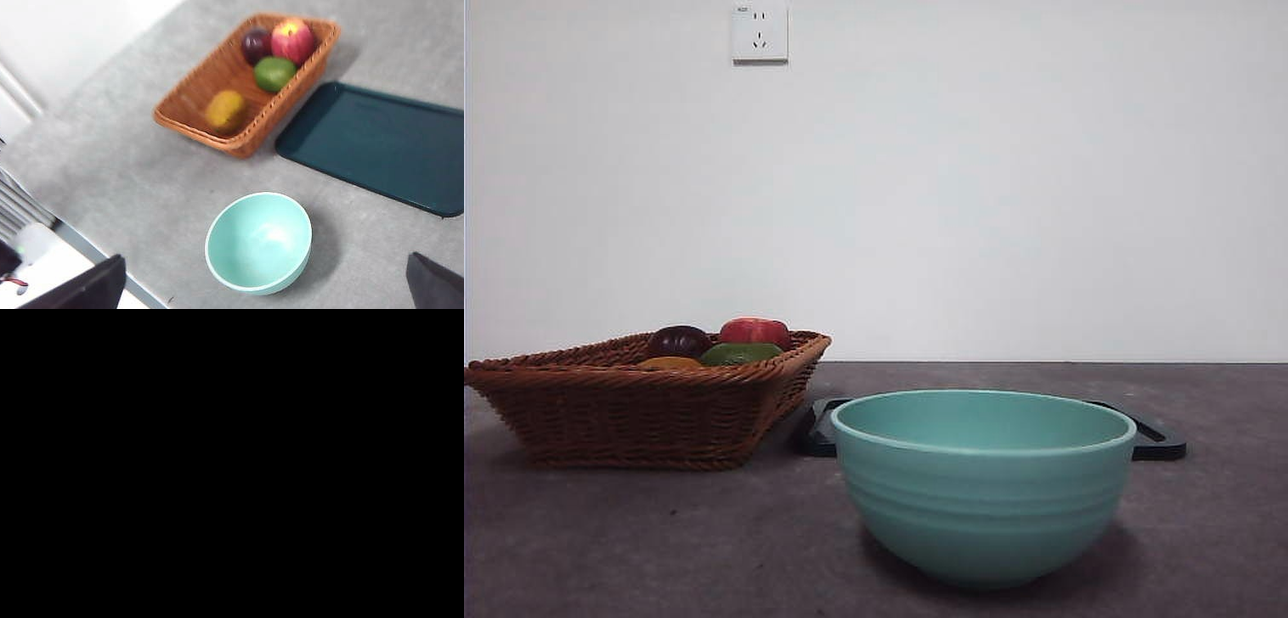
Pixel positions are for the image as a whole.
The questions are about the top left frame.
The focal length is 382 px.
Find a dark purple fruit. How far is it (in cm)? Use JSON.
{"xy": [257, 45], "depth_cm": 63.7}
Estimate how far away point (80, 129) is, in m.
0.73
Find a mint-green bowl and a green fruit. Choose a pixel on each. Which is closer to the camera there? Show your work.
Mint-green bowl: at (259, 243), depth ≈ 46.0 cm
Green fruit: at (275, 73), depth ≈ 59.0 cm
Compare the depths: 46.0 < 59.0
Closer: mint-green bowl
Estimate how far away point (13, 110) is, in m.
1.38
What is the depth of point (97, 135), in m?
0.71
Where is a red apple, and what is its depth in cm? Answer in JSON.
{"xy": [293, 39], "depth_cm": 59.9}
